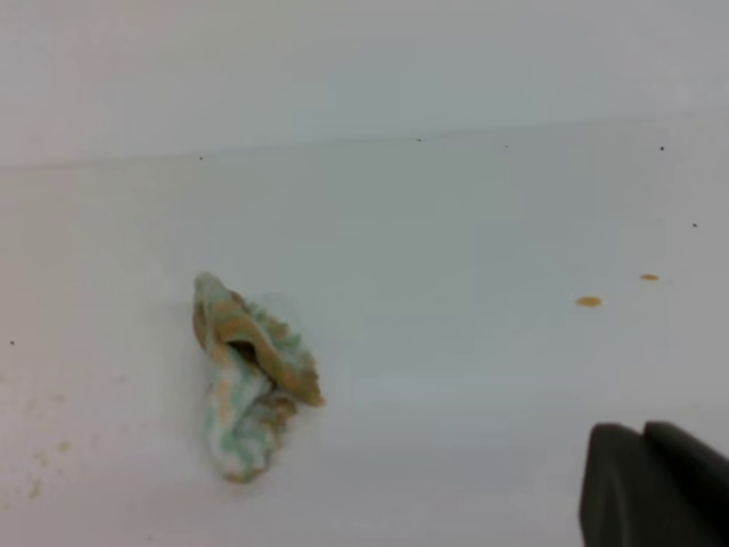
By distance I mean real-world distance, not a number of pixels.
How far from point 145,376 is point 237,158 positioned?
24.6cm

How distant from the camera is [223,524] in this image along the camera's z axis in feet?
0.991

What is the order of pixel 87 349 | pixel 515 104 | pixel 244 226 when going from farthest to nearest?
1. pixel 515 104
2. pixel 244 226
3. pixel 87 349

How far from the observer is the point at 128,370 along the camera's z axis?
37.8cm

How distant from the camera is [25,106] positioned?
552 mm

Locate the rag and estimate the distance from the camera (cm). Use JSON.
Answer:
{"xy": [245, 382], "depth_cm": 33.6}

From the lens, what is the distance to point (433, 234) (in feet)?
1.553

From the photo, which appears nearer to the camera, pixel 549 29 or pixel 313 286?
pixel 313 286

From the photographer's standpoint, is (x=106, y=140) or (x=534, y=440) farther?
(x=106, y=140)

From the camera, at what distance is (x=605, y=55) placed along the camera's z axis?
574 mm

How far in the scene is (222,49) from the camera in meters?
0.540

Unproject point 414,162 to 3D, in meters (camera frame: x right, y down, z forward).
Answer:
(0.049, -0.105, 0.553)

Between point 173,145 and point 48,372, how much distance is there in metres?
0.259

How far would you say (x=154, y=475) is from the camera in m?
0.324

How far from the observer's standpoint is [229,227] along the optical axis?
19.10 inches

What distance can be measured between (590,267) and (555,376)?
0.344ft

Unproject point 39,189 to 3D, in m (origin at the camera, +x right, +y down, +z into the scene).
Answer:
(-0.239, -0.080, 0.534)

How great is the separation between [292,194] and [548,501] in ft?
0.980
